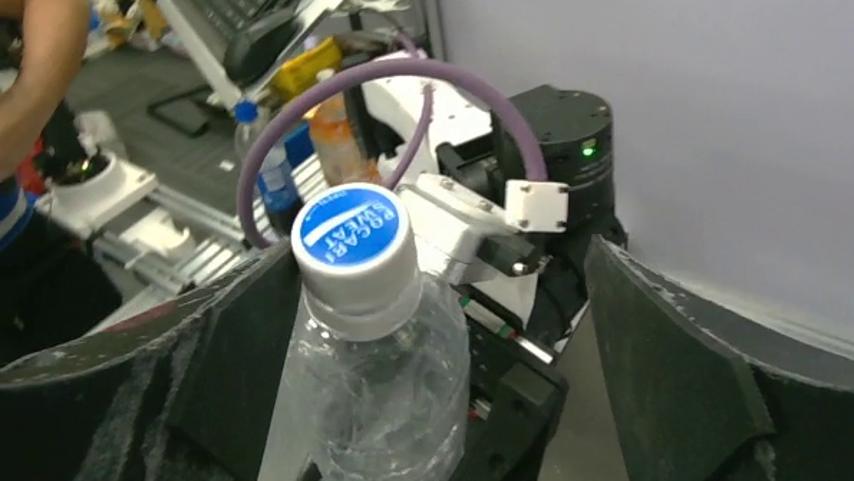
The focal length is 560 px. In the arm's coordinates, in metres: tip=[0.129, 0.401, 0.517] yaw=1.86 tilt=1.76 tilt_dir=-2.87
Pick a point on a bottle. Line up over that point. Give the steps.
Bottle: pixel (381, 346)
Spot straight below the gripper: (461, 372)
Error right in the picture ≈ -0.021 m
Error up in the picture ≈ -0.010 m (measured in the arm's xy plane; from this camera angle, the point appears above the landing spot)
Picture right, in the arm's axes = (cos(yaw), sin(yaw)) = (cos(1.86), sin(1.86)) = (-0.285, 0.958)
Picture up, in the arm's axes = (-sin(yaw), cos(yaw)) = (-0.958, -0.285)
Move = error right × picture right + error up × picture up = -0.021 × (-0.285, 0.958) + (-0.010) × (-0.958, -0.285) = (0.016, -0.017) m
New position = tip + move = (0.129, 0.401) + (0.016, -0.017) = (0.145, 0.384) m
Distance to move = √(0.016² + (-0.017)²) = 0.023 m
Lined up already (within 0.02 m)? 0.023 ≥ 0.02, so no
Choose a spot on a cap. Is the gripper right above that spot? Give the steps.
Cap: pixel (352, 239)
Spot straight below the gripper: (461, 372)
Error right in the picture ≈ -0.021 m
Error up in the picture ≈ -0.010 m (measured in the arm's xy plane; from this camera angle, the point appears above the landing spot)
Picture right, in the arm's axes = (cos(yaw), sin(yaw)) = (cos(1.86), sin(1.86)) = (-0.285, 0.958)
Picture up, in the arm's axes = (-sin(yaw), cos(yaw)) = (-0.958, -0.285)
Move = error right × picture right + error up × picture up = -0.021 × (-0.285, 0.958) + (-0.010) × (-0.958, -0.285) = (0.016, -0.017) m
New position = tip + move = (0.129, 0.401) + (0.016, -0.017) = (0.145, 0.384) m
Distance to move = √(0.016² + (-0.017)²) = 0.023 m
Lined up (within 0.02 m)? 0.023 ≥ 0.02, so no
